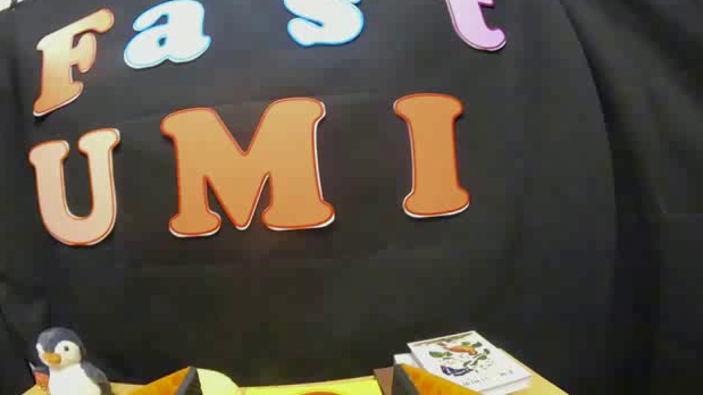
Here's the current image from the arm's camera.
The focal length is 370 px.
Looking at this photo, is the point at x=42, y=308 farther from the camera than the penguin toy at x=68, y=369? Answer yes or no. yes
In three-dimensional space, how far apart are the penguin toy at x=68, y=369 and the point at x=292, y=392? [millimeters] 428mm
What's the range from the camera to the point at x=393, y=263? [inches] 31.0in
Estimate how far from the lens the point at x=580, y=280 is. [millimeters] 831mm
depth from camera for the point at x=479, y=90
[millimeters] 830mm
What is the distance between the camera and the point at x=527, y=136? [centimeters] 84.1cm
